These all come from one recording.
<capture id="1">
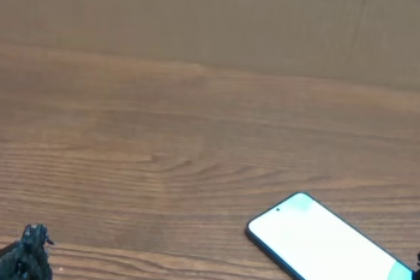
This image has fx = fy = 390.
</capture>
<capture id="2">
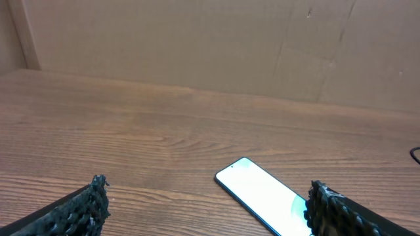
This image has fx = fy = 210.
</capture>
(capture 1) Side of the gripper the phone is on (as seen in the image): right
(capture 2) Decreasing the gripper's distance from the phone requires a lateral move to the right.
